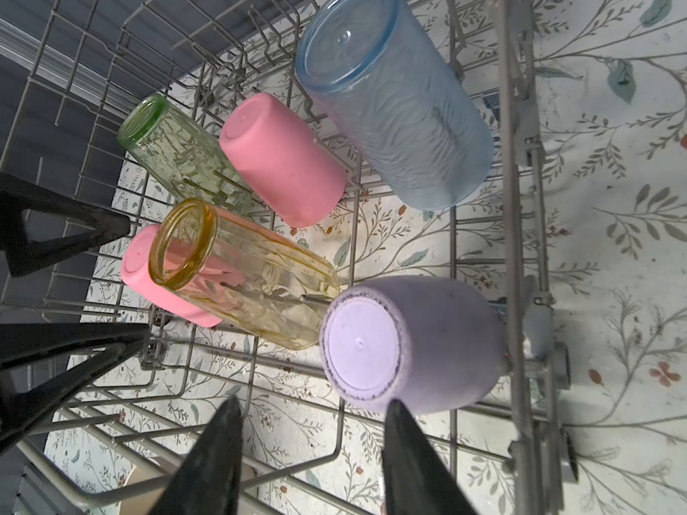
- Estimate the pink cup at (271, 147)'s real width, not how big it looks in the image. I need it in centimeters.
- 6.7 cm or so.
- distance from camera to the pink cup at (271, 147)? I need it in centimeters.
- Maybe 29.0 cm.
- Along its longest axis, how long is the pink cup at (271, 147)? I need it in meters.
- Roughly 0.119 m at its longest.
